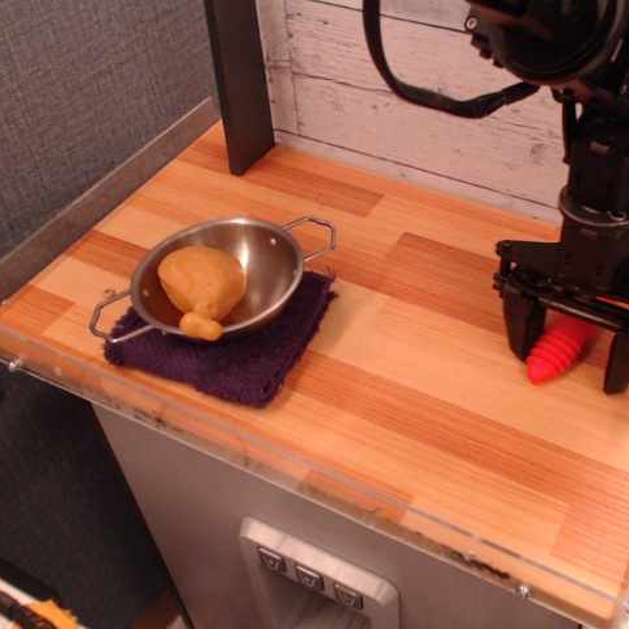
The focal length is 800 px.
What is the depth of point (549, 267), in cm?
41.4
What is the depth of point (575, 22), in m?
0.256
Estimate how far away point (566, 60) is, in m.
0.266
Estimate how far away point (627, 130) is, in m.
0.361
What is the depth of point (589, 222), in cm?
36.7
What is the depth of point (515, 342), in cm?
45.0
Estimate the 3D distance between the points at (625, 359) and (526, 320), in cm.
5.7
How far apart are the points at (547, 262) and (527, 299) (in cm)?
2.2
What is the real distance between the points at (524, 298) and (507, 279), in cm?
1.8
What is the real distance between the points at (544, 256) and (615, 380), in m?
0.077
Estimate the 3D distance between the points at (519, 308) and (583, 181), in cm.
8.9
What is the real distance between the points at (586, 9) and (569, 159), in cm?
12.5
